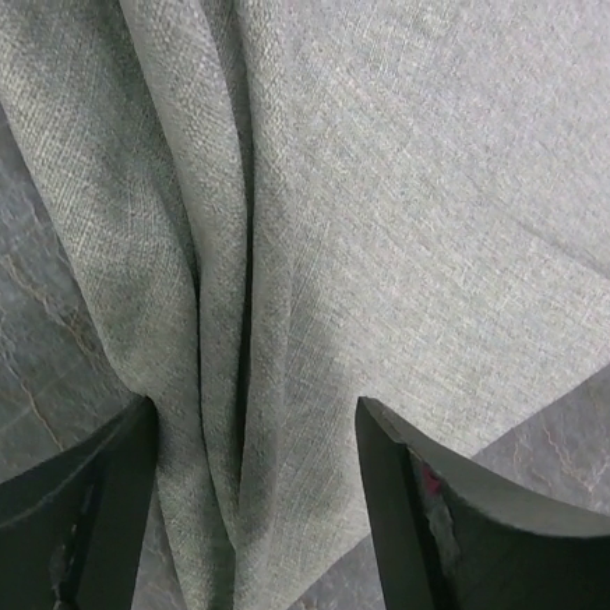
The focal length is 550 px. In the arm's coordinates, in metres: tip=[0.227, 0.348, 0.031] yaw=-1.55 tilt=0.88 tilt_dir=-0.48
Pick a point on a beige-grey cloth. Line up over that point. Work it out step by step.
Beige-grey cloth: pixel (318, 203)
Where the gripper would land: (255, 412)
Gap right in the picture: about 0.030 m
Gap up in the picture: about 0.058 m
Picture right, in the arm's axes = (cos(yaw), sin(yaw)) = (cos(-1.55), sin(-1.55)) = (0.021, -1.000)
Picture up, in the arm's axes = (-sin(yaw), cos(yaw)) = (1.000, 0.021)
Move = gap right * picture right + gap up * picture up = 0.030 * (0.021, -1.000) + 0.058 * (1.000, 0.021) = (0.059, -0.029) m
Goal = tip + move = (0.227, 0.348) + (0.059, -0.029) = (0.286, 0.319) m
Length of the move = sqrt(0.059^2 + (-0.029)^2) = 0.066 m
Lined up already (within 0.02 m)? 0.066 >= 0.02, so no
